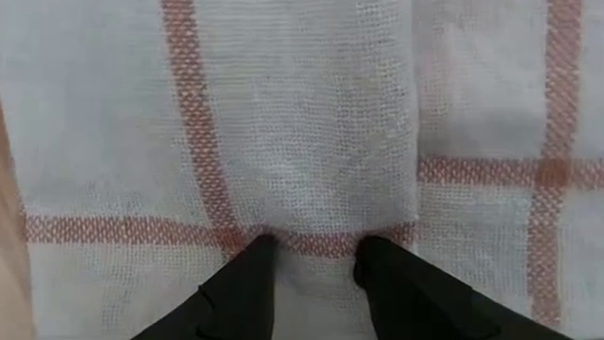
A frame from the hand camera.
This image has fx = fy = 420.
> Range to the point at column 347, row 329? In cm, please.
The depth is 10.9 cm.
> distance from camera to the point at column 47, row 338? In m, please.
About 0.112 m.
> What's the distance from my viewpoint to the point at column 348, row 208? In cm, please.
Approximately 10.4 cm.
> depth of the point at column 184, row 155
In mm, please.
About 103 mm from the camera.
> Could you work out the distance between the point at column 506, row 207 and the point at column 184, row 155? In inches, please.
Roughly 3.1 in.
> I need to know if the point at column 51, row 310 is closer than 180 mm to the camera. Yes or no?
yes
